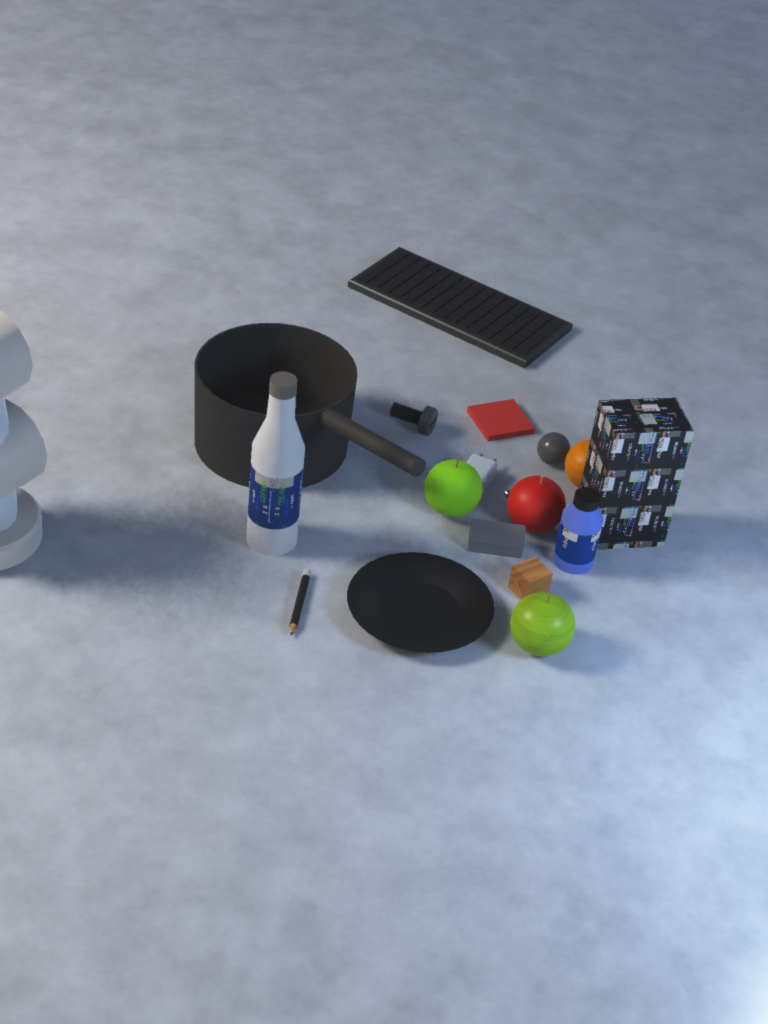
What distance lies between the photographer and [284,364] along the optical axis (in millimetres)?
2230

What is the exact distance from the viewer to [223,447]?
2.096 m

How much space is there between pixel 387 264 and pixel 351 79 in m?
0.639

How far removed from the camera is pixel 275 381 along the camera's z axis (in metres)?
1.897

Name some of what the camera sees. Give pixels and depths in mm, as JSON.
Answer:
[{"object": "ball", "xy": [553, 448], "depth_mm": 2184}, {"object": "plate", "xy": [420, 602], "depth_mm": 1981}]

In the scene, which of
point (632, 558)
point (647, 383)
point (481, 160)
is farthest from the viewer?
point (481, 160)

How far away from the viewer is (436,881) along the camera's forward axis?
66.05 inches

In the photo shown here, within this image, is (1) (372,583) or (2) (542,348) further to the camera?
(2) (542,348)

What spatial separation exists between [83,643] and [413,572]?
0.391 metres

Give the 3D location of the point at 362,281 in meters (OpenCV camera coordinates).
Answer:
(-0.031, -0.331, 2.483)

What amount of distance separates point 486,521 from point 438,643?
0.691ft

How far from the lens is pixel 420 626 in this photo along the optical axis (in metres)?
1.949

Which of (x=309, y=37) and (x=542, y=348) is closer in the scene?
(x=542, y=348)

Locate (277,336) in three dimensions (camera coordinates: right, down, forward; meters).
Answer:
(-0.136, -0.224, 2.205)

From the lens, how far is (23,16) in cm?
308.5

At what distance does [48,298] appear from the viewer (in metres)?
2.395

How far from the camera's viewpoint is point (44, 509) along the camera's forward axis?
204.8 cm

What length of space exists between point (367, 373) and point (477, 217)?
0.478 m
